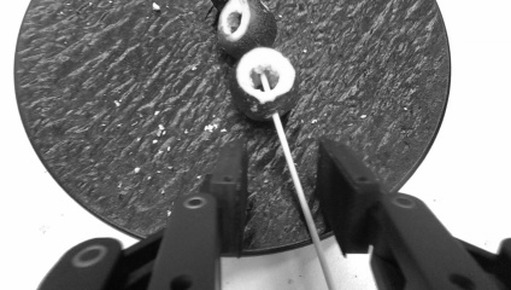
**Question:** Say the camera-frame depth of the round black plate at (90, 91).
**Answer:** around 12.4 cm

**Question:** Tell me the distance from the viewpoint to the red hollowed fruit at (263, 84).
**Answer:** around 11.7 cm

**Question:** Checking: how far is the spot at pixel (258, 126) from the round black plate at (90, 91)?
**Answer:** around 8.2 cm

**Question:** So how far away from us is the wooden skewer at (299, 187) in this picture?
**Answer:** around 10.4 cm

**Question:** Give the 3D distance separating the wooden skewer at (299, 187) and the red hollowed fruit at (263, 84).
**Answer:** around 4.8 cm

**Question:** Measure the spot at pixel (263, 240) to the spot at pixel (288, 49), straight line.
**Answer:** around 9.9 cm

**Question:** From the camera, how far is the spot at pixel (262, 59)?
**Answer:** around 11.4 cm

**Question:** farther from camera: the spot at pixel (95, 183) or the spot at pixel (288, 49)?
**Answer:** the spot at pixel (288, 49)

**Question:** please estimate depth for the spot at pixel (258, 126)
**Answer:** around 12.6 cm

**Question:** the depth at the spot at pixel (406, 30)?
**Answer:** around 13.4 cm

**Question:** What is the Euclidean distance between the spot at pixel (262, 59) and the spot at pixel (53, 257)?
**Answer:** around 12.9 cm

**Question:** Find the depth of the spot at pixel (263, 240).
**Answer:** around 10.0 cm

